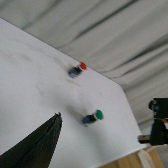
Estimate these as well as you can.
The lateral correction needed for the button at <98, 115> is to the left.
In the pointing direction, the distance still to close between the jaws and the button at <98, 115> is 29.1 cm.
